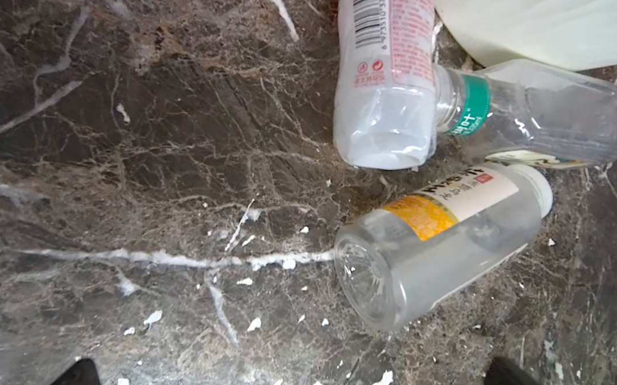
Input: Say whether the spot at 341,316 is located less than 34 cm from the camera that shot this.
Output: yes
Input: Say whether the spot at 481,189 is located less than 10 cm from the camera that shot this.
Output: no
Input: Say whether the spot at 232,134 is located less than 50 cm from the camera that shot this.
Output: yes
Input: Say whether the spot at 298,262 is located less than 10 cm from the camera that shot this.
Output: no
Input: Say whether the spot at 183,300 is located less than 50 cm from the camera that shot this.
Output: yes
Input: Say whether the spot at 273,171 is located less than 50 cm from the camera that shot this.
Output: yes
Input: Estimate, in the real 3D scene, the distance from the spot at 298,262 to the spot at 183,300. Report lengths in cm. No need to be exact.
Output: 7
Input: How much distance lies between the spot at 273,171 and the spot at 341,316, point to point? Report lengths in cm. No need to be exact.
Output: 9
